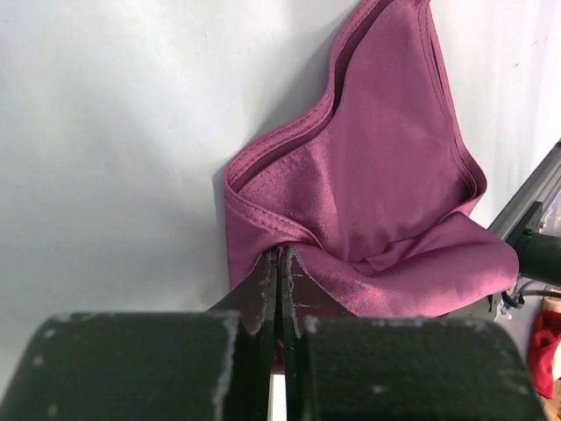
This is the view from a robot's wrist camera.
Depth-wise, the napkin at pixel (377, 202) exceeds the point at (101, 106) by 4.1 inches.
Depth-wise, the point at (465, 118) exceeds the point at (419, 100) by 2.9 inches.
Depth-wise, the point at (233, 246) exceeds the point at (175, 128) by 0.9 inches.
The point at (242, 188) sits 5.5 inches from the camera.
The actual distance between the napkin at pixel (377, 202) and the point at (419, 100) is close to 2.7 inches.
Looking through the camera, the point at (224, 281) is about 5.7 inches away.
